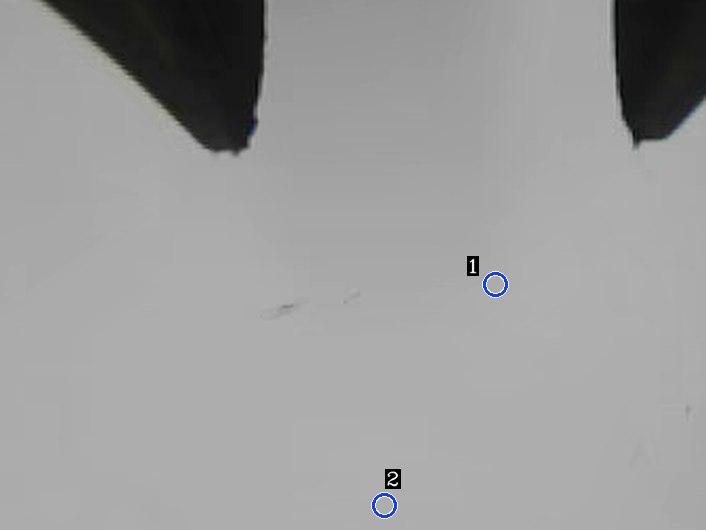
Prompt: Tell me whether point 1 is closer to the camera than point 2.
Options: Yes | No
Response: Yes

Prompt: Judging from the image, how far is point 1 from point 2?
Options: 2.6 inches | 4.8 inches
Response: 4.8 inches

